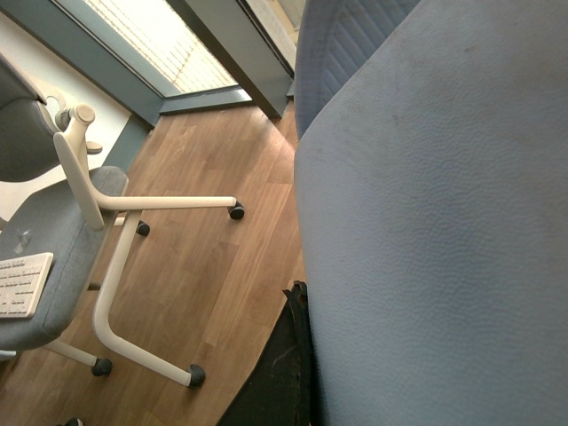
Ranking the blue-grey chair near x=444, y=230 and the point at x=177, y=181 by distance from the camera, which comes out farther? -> The point at x=177, y=181, by depth.
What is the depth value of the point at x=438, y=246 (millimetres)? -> It's roughly 64mm from the lens.
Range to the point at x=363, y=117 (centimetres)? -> 7.7cm or so.
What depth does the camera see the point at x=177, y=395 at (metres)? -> About 0.895m from the camera.
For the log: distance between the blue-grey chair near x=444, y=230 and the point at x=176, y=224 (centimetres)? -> Around 126.9cm.
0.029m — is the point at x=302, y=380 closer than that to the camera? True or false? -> False
